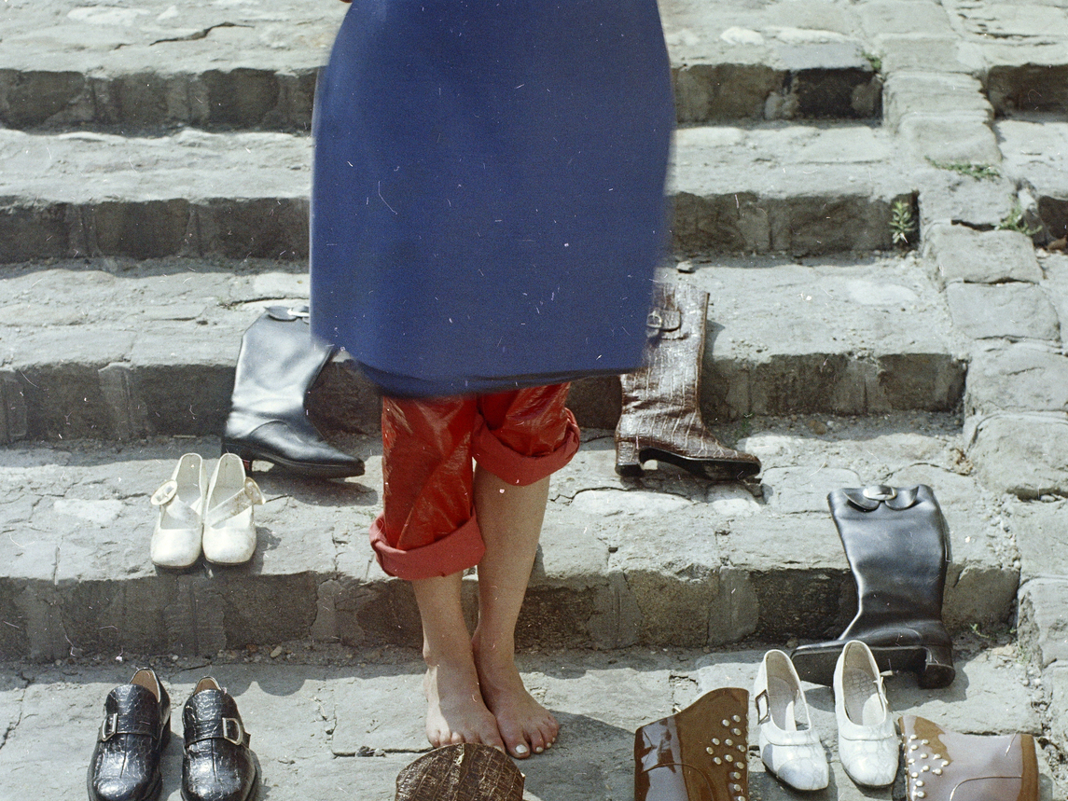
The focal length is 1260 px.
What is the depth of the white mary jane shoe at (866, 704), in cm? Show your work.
Edges: (859, 641), (871, 786)
Physical size across the line of sight ~ 31.4 cm
Size in pixels = sqrt((871 - 859)**2 + (786 - 641)**2) = 145 px
Depth = focal length * physical size / size in pixels = 1260 * 31.4 / 145 = 272.9 cm
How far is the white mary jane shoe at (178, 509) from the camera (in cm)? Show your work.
Edges: (185, 453), (174, 567)
Physical size across the line of sight ~ 27.6 cm
Size in pixels = sqrt((185 - 174)**2 + (567 - 453)**2) = 115 px
Depth = focal length * physical size / size in pixels = 1260 * 27.6 / 115 = 302.4 cm
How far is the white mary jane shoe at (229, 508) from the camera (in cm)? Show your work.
Edges: (236, 454), (217, 563)
Physical size across the line of sight ~ 26.7 cm
Size in pixels = sqrt((236 - 217)**2 + (563 - 454)**2) = 111 px
Depth = focal length * physical size / size in pixels = 1260 * 26.7 / 111 = 303.1 cm
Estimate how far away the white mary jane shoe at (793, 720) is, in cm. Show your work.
Edges: (769, 650), (817, 790)
Physical size across the line of sight ~ 31.8 cm
Size in pixels = sqrt((817 - 769)**2 + (790 - 650)**2) = 148 px
Depth = focal length * physical size / size in pixels = 1260 * 31.8 / 148 = 270.7 cm
